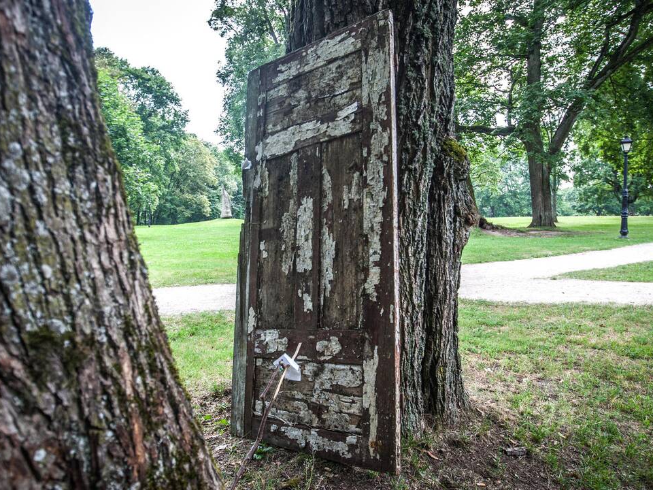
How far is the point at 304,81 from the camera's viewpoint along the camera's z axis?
238 cm

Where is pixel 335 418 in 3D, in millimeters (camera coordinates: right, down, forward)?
(51, 973, 2185)

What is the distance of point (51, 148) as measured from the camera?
101cm

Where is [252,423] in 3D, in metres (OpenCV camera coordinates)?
(-0.48, 1.17, 2.55)

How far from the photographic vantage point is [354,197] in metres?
2.16

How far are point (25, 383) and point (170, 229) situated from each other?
30.6 m

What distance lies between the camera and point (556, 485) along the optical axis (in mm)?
2307

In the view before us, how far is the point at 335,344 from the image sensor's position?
7.10 ft

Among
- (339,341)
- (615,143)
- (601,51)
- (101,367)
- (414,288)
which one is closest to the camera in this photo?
(101,367)

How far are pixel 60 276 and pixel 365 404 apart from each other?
5.19 ft

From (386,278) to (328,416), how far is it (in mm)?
870

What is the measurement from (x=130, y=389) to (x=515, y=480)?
229 cm

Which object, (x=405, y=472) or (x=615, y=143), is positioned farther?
(x=615, y=143)

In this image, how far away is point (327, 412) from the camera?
220 centimetres

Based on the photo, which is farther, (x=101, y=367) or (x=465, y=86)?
(x=465, y=86)

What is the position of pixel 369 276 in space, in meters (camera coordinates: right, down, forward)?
(0.23, 0.17, 2.08)

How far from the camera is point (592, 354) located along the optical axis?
4.42 m

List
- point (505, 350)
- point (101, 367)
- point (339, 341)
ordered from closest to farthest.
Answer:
point (101, 367) < point (339, 341) < point (505, 350)

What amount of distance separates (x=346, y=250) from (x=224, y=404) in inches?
75.9

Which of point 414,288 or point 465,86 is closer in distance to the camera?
point 414,288

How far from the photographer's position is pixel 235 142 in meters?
18.3

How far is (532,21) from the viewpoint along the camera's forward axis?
13.5 m

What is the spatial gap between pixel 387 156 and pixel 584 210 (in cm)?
5413
